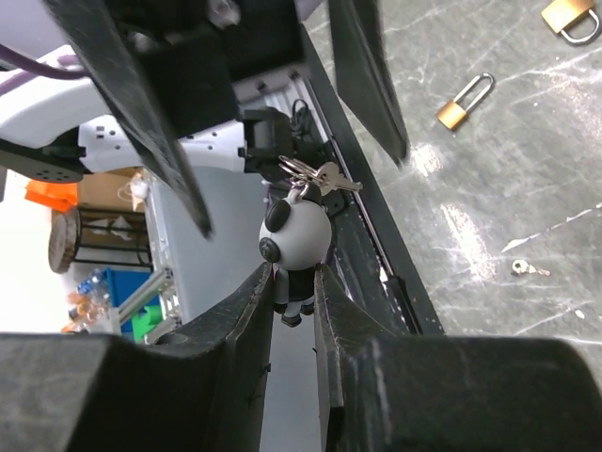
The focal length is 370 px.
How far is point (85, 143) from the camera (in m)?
0.423
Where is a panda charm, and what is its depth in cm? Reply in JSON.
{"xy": [295, 234], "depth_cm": 12.8}
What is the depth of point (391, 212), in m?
0.499
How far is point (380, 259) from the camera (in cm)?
50.6
